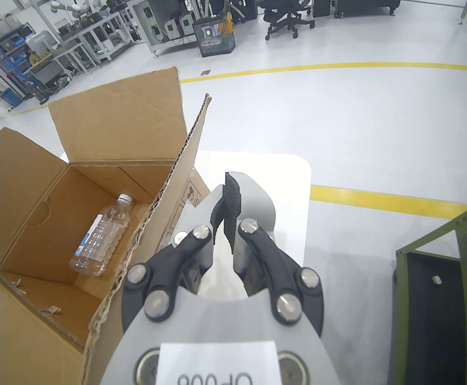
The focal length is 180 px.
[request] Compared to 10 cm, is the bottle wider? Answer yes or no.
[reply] No
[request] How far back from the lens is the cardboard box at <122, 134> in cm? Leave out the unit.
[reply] 28
